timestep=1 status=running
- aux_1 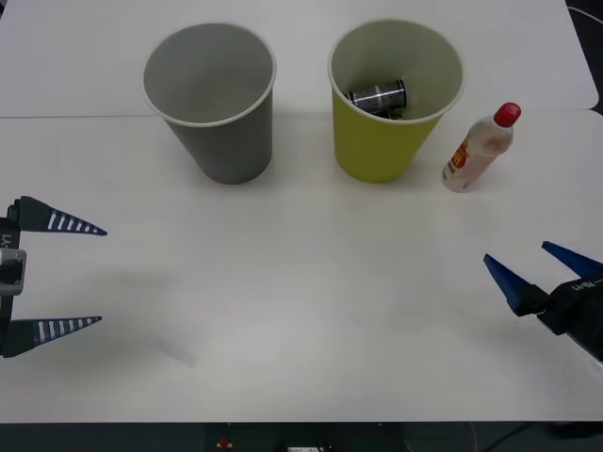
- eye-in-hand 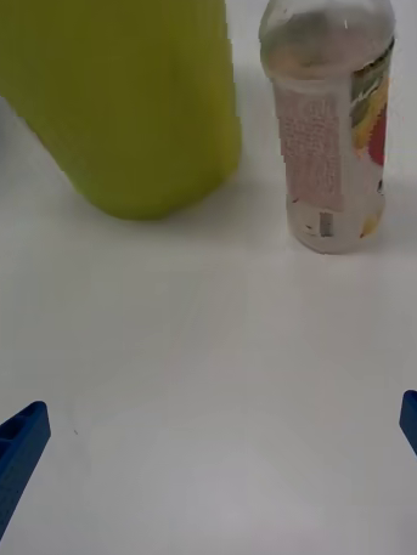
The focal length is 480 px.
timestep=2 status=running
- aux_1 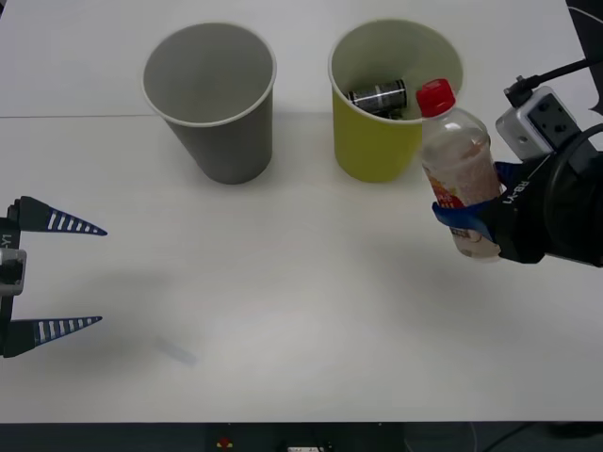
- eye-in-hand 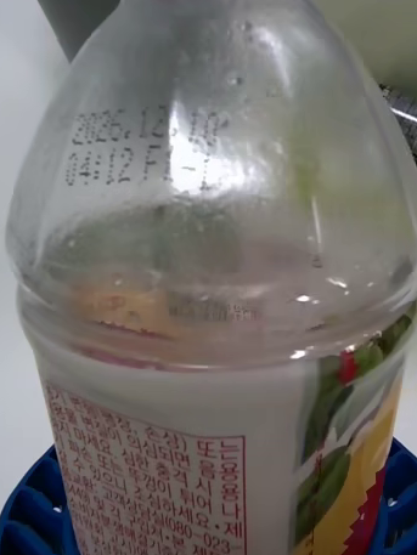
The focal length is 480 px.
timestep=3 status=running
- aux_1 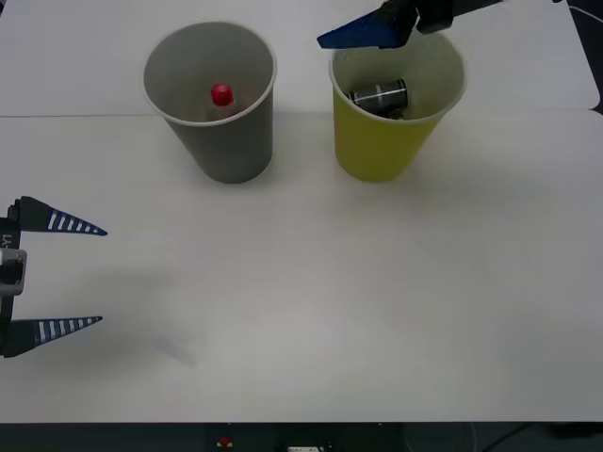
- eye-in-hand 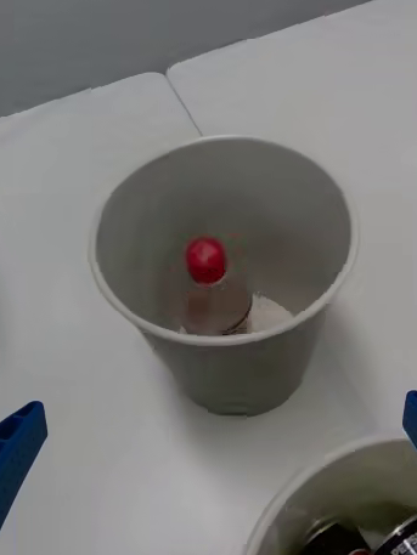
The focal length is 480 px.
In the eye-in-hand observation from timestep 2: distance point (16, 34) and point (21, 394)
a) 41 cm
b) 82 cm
a)
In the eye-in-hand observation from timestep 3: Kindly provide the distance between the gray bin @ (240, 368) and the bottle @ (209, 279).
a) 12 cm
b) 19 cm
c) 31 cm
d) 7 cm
d)
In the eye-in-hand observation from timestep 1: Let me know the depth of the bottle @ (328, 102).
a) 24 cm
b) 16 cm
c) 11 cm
a)
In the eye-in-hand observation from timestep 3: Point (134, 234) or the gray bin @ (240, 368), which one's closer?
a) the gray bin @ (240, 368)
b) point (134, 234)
a)
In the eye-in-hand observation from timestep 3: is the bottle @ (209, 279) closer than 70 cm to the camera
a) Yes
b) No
a)
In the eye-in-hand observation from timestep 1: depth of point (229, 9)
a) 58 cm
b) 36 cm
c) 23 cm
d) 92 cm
a)
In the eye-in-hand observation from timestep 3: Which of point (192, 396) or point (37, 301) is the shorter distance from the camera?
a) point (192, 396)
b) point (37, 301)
a)
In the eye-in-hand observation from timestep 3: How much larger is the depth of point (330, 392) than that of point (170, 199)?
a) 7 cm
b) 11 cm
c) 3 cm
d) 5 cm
a)
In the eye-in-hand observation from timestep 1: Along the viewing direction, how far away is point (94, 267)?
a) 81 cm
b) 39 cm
b)
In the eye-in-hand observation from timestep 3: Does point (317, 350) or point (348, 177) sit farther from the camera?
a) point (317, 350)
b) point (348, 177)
b)
